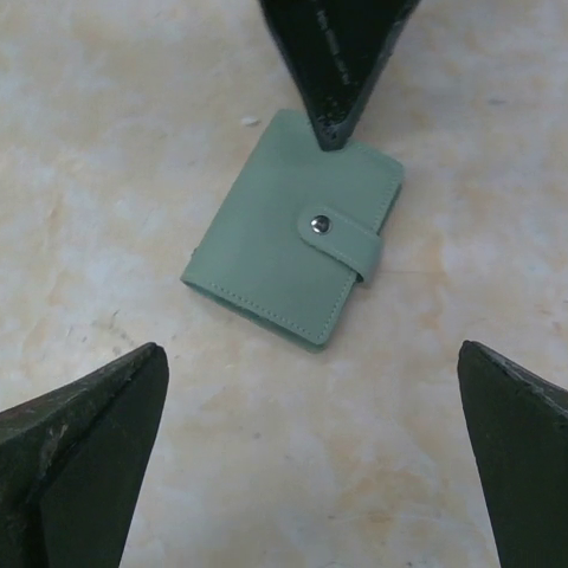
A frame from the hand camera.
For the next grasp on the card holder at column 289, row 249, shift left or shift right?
Left.
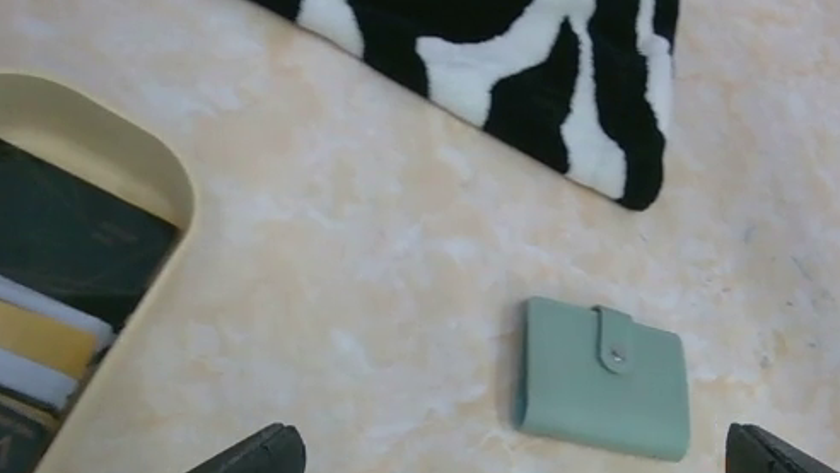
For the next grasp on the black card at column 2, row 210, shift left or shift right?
Left.
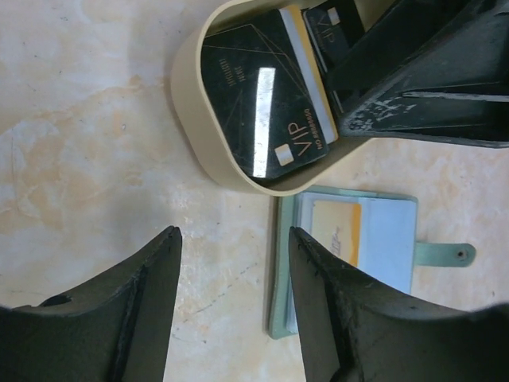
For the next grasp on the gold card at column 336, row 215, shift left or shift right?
Right.
